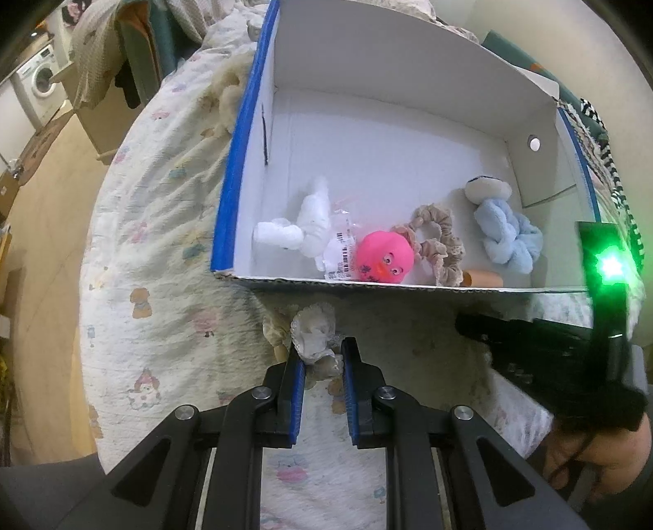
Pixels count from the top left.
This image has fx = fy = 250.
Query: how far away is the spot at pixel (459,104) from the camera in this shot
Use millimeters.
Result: About 228 mm.
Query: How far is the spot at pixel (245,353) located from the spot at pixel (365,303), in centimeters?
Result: About 9.9 cm.
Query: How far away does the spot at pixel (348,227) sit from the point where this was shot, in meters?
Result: About 0.203 m.
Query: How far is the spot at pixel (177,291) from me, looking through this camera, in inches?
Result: About 6.8 in.
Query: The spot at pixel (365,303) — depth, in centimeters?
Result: About 19.8 cm.
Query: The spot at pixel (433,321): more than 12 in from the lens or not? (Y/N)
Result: N.
